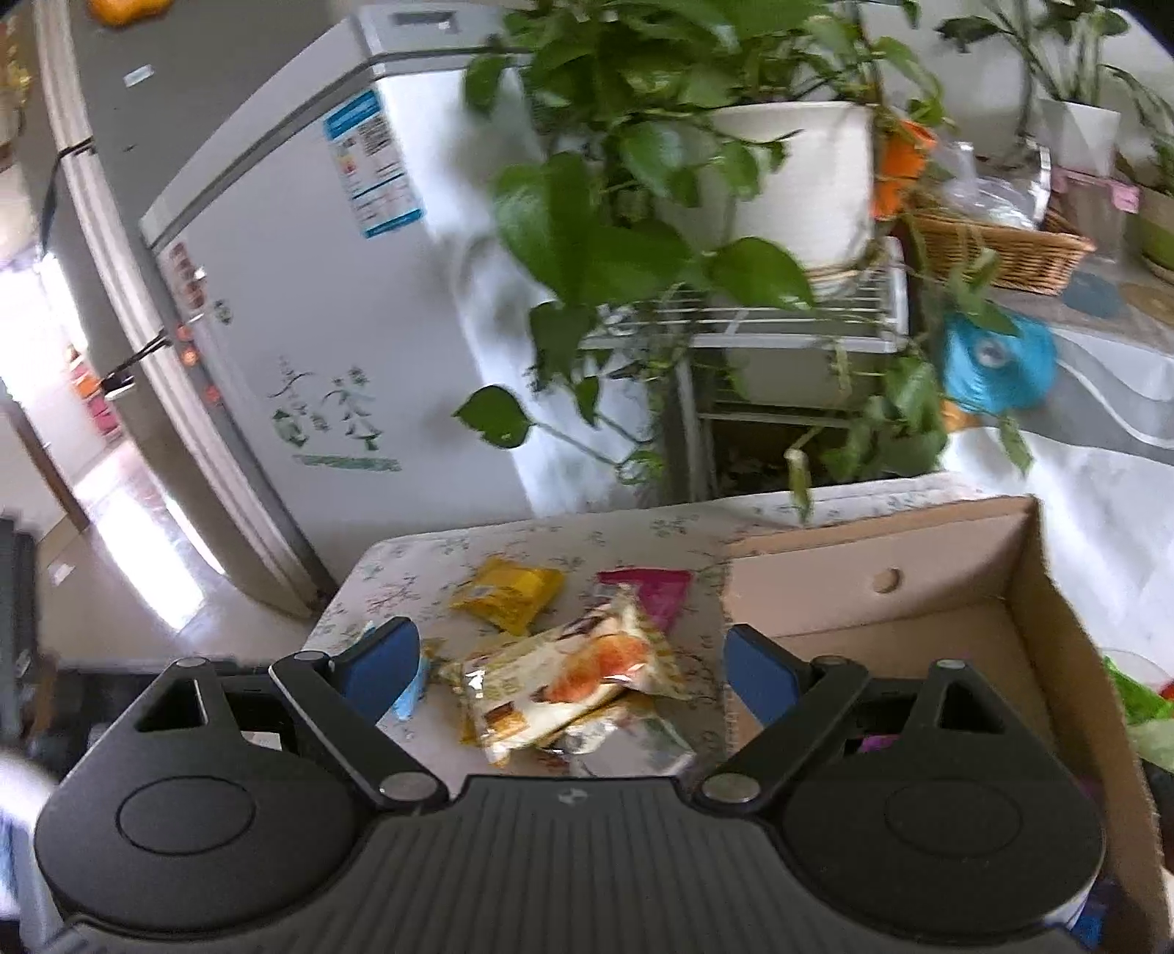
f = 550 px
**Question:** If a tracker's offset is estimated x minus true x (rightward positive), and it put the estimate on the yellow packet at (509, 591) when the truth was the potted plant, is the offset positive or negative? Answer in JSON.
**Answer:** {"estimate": "negative"}

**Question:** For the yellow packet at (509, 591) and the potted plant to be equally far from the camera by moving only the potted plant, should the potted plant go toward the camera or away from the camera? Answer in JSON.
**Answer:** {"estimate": "away from the camera"}

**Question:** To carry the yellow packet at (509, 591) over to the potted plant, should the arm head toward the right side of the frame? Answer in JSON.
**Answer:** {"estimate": "yes"}

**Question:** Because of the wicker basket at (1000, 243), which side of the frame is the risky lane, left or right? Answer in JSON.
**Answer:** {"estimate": "right"}

